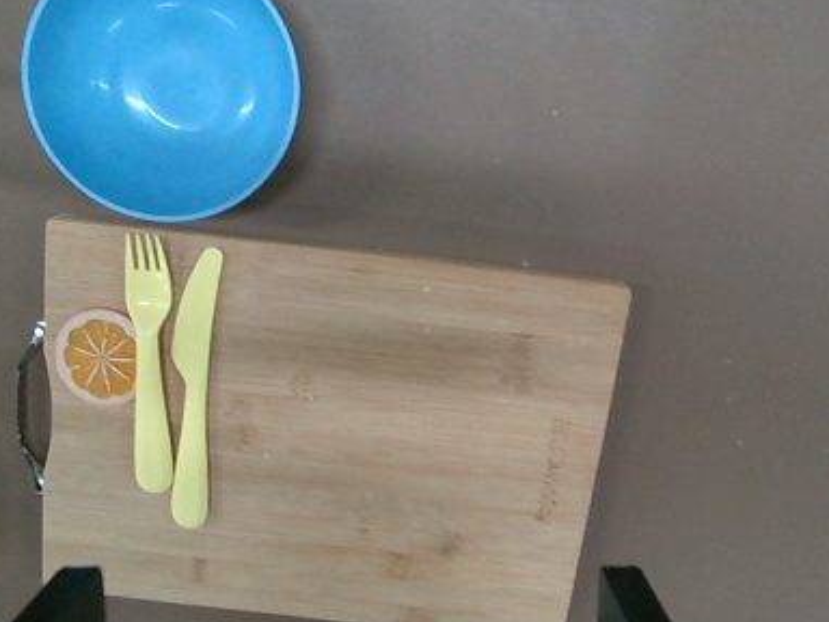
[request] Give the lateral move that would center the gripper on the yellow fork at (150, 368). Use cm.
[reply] Something like 13.6 cm to the left.
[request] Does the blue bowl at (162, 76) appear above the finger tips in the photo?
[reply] Yes.
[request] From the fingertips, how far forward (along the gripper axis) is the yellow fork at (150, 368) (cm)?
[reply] Roughly 30.9 cm ahead of the tips.
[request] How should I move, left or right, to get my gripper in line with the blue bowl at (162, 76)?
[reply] Left, as far as I can tell.
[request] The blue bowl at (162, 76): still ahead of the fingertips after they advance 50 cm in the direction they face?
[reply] no
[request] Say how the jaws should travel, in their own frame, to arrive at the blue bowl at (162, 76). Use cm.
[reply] You'd move 11.9 cm to the left, 13.9 cm up and 29.0 cm forward.
